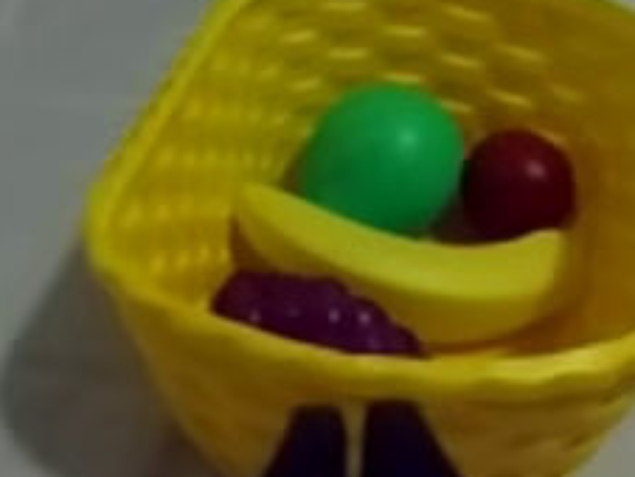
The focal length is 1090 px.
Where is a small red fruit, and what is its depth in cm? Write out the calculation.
Location: (515, 180)
Edges: (463, 195), (572, 168)
Size in pixels = √((572 - 463)² + (195 - 168)²) = 112 px
True size ≈ 4.8 cm
Depth = focal length · true size / size in pixels = 1090 · 4.8 / 112 = 46.7 cm
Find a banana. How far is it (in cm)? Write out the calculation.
Location: (462, 293)
Edges: (258, 250), (566, 298)
Size in pixels = √((566 - 258)² + (298 - 250)²) = 312 px
True size ≈ 12.4 cm
Depth = focal length · true size / size in pixels = 1090 · 12.4 / 312 = 43.3 cm
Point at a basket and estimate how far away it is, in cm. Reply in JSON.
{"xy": [535, 54], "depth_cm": 46.6}
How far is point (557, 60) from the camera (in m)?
0.46
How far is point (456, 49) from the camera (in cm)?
47.9
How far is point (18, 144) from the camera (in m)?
0.55
